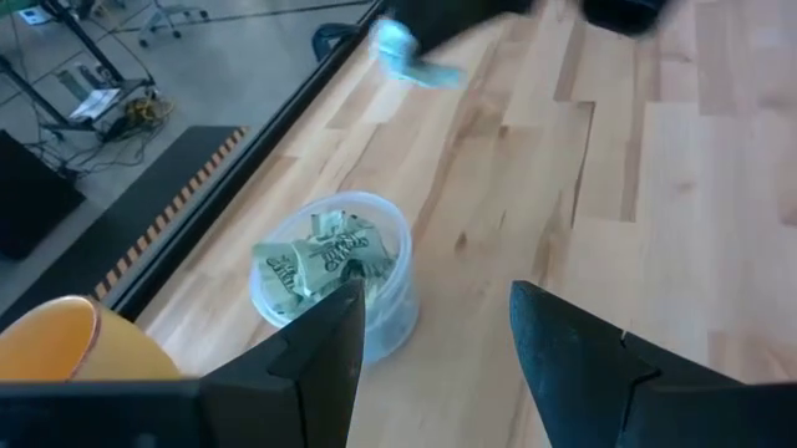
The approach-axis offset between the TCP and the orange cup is 130 mm.
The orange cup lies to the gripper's left.
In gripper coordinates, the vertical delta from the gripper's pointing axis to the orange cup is 110 mm down.
